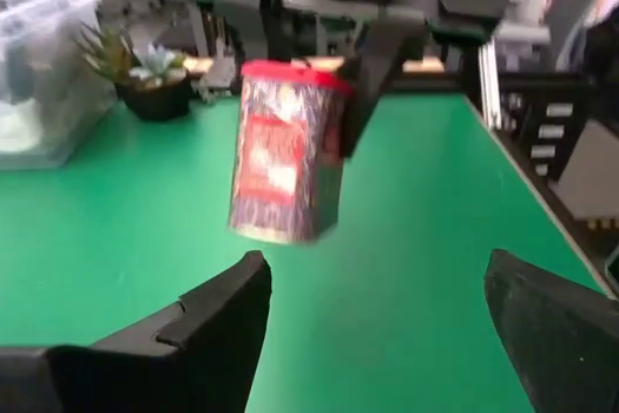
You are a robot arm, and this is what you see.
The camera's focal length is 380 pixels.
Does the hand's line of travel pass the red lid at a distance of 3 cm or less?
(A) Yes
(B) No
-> (B) No
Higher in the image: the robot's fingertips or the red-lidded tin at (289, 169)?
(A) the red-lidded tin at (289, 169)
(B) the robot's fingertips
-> (A) the red-lidded tin at (289, 169)
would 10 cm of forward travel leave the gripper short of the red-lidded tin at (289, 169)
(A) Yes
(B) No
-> (B) No
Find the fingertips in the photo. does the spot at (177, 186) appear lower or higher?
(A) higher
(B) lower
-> (A) higher
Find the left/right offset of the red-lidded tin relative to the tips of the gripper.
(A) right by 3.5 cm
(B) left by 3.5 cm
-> (B) left by 3.5 cm
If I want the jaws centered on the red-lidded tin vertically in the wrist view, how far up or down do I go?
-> up by 1.0 cm
